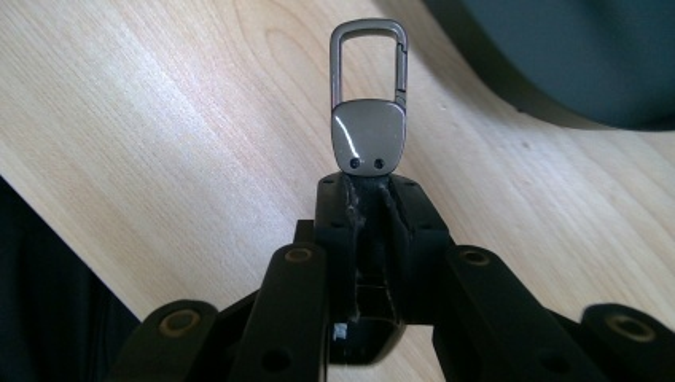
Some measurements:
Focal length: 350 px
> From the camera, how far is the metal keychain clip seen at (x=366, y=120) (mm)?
76
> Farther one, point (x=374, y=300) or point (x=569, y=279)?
point (x=569, y=279)
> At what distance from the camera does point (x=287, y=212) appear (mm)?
158
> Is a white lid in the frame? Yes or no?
No.
